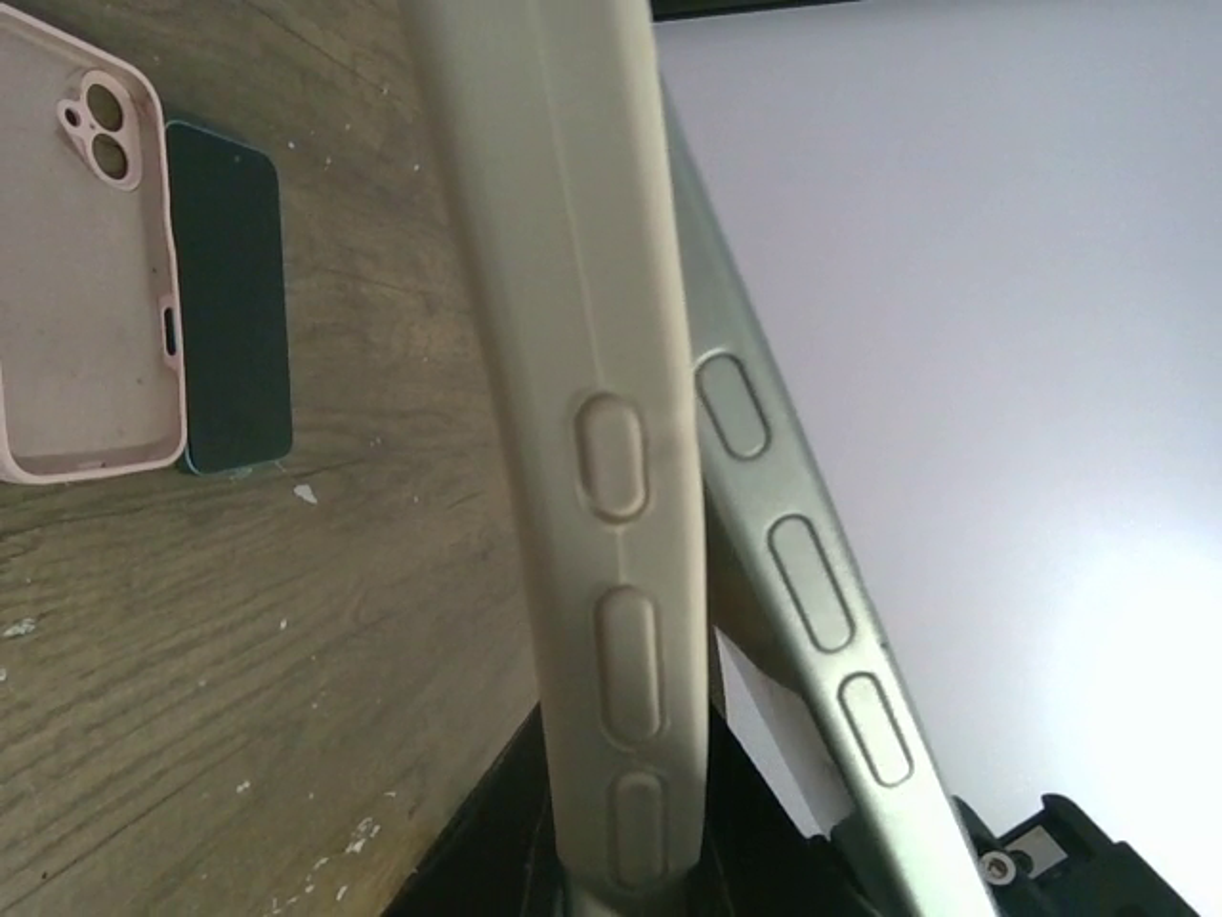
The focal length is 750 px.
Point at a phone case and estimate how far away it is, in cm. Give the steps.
Location: (90, 352)
Edge pixels: (92, 48), (92, 476)
Apparent size = 476 - 48 = 428 px
Physical size ≈ 15.3 cm
Depth = focal length × physical size / apparent size = 750 × 15.3 / 428 = 26.8 cm
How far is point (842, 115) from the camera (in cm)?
75.9
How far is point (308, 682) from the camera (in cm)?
40.9
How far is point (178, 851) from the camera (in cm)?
31.9
